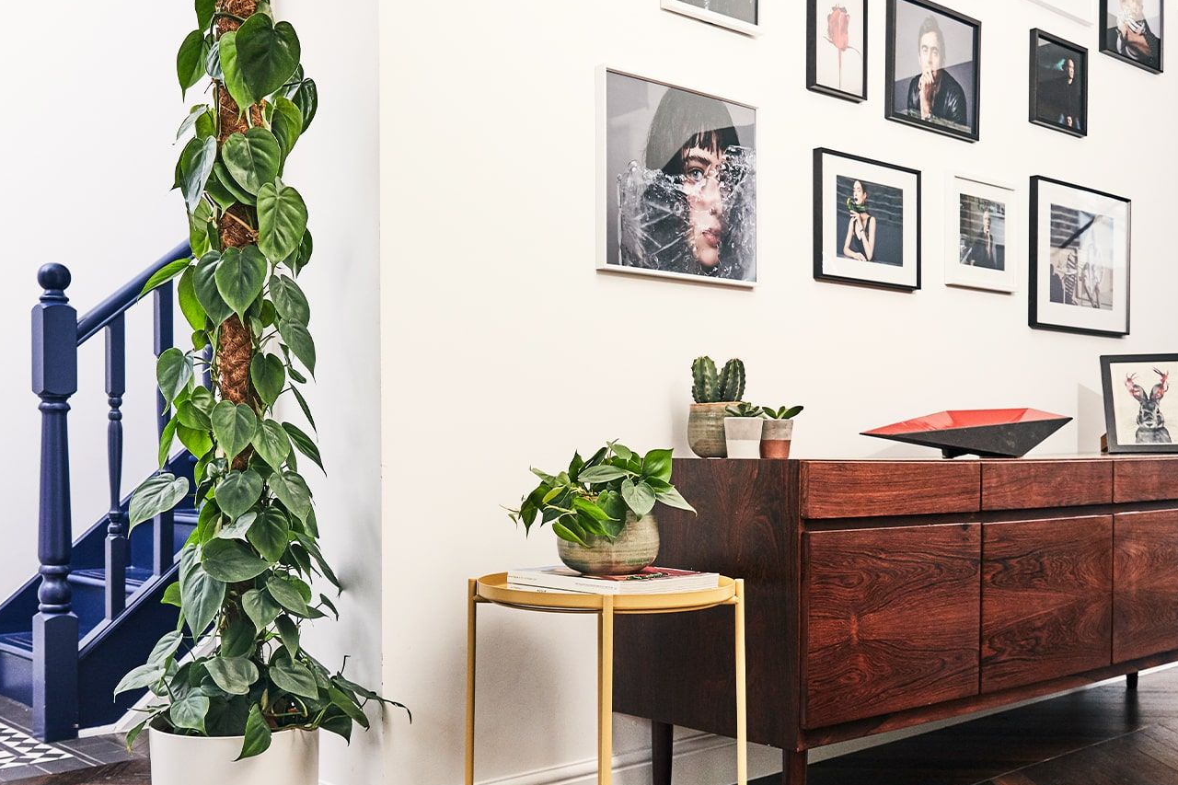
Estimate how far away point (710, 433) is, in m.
2.566
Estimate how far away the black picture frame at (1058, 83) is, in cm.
372.3
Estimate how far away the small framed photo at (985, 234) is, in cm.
342.8
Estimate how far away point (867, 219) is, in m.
2.984
